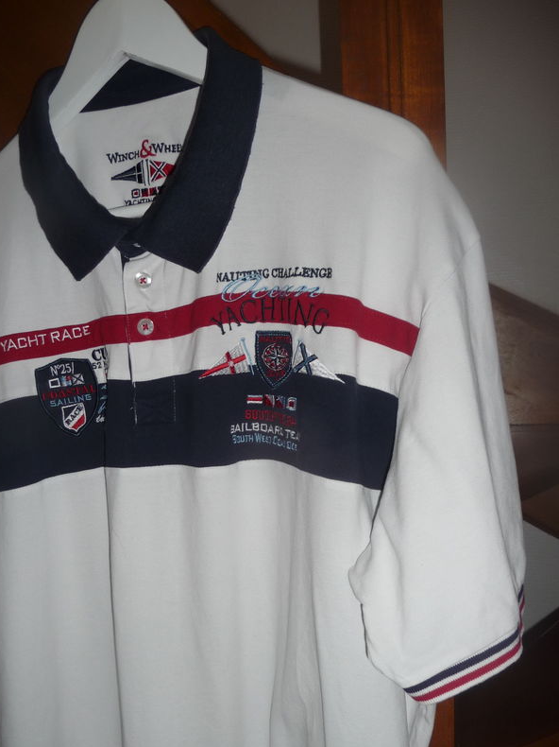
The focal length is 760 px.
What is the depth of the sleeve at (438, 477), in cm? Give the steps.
Opposite edges: (435, 277), (473, 687)
Real size: about 30.5 cm
Apparent size = sqrt((473 - 435)^2 + (687 - 277)^2) = 412 px
Distance from the camera = focal length * real size / apparent size = 760 * 30.5 / 412 = 56.3 cm
